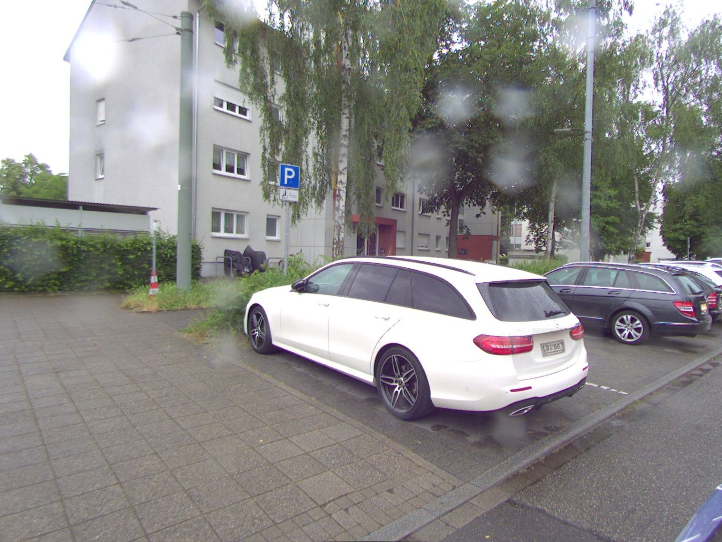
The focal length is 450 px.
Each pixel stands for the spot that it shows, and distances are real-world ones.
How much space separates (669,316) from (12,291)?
1427cm

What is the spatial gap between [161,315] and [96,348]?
2757 mm

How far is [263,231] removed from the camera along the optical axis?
71.4ft

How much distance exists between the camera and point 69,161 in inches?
966

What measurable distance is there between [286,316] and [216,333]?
187 centimetres

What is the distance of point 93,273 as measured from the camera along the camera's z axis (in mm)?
11873

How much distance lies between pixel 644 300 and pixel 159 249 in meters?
12.1

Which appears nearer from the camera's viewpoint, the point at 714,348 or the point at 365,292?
the point at 365,292

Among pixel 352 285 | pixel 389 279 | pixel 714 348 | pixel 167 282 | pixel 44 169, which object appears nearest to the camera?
pixel 389 279

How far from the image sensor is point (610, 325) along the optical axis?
8.50 meters

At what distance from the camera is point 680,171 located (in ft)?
99.2

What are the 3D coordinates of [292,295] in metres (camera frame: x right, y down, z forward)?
(-0.90, 0.31, 5.87)

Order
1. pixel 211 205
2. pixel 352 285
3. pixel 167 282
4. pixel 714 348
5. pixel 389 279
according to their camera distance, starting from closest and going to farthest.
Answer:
pixel 389 279 < pixel 352 285 < pixel 714 348 < pixel 167 282 < pixel 211 205

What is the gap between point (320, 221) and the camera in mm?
21946

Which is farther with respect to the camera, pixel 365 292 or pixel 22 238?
pixel 22 238

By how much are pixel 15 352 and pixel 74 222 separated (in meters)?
8.22

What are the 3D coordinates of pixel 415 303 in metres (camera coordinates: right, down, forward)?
(0.53, 0.30, 4.32)

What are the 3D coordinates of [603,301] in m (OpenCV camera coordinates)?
(4.70, 0.57, 8.57)

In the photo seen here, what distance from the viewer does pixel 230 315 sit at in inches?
290

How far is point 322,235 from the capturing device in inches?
863

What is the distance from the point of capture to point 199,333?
7266 mm

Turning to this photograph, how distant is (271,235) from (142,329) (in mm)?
15218

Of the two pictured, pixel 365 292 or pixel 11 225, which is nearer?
pixel 365 292
